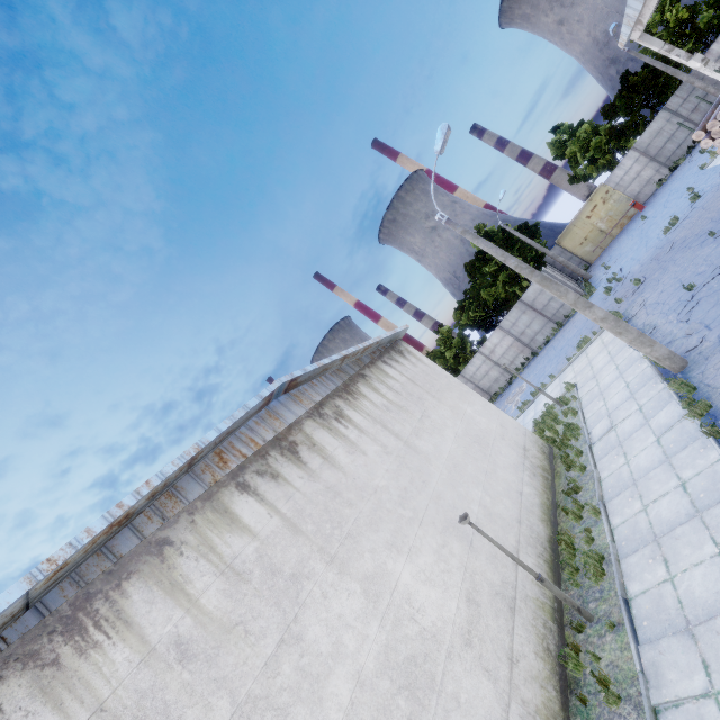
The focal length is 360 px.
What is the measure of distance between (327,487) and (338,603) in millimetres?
2364

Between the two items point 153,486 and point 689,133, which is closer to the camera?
point 153,486

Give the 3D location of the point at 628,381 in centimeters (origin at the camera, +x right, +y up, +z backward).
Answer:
(984, -80, -1320)

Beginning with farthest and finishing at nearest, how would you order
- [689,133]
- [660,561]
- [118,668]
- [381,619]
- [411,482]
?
[689,133] > [411,482] > [660,561] > [381,619] > [118,668]

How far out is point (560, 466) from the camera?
44.4ft

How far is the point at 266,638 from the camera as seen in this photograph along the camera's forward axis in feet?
18.4

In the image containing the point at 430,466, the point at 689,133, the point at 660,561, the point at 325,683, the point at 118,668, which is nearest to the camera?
the point at 118,668

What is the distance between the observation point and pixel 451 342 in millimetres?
34656

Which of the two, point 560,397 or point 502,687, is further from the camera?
point 560,397

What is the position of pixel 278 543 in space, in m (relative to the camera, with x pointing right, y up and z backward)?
(-1.55, -3.48, -6.82)

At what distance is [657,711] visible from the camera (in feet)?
18.5

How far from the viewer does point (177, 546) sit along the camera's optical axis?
6.02m

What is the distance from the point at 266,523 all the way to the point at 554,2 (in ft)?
388

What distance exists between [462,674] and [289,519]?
419cm

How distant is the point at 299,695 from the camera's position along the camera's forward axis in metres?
5.27

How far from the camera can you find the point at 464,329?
37188 millimetres

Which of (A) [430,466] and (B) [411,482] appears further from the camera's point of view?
(A) [430,466]

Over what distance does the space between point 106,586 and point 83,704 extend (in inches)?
51.0

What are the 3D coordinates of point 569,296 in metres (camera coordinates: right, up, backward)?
(6.68, 2.02, -11.46)

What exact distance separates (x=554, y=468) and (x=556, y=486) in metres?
1.16

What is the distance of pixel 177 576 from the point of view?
5699 millimetres

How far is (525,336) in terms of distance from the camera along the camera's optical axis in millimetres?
30031

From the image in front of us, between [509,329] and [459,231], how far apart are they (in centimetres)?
2049
